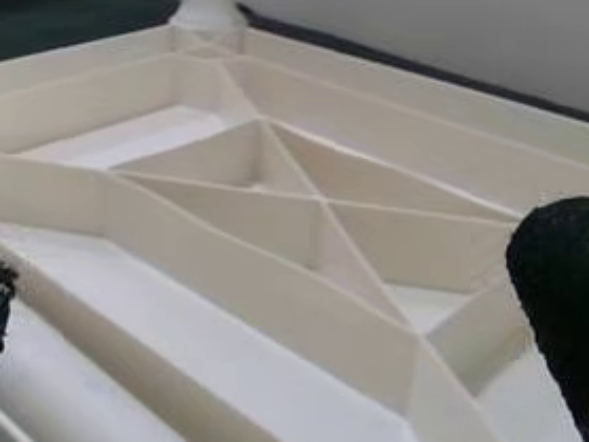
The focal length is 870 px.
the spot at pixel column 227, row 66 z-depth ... 51.9 centimeters
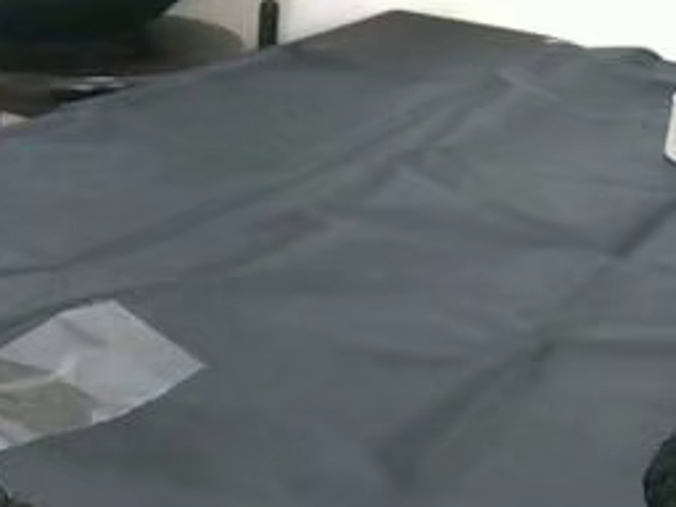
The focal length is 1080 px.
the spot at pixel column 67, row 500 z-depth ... 30.2 centimeters
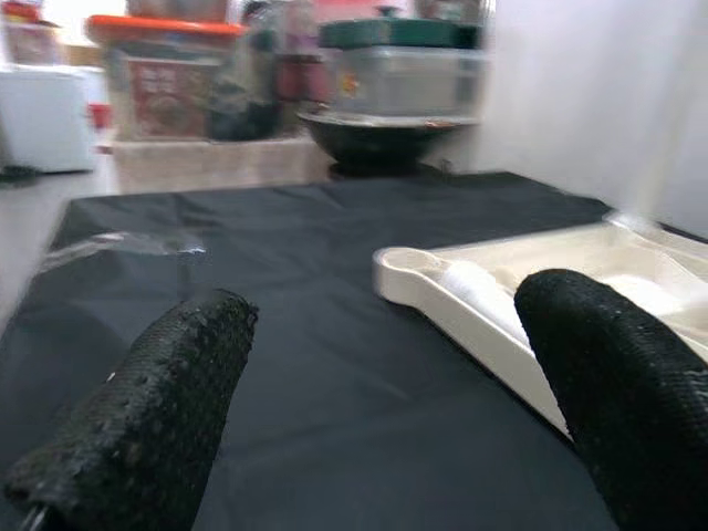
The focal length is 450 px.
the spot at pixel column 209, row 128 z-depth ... 108.5 centimeters
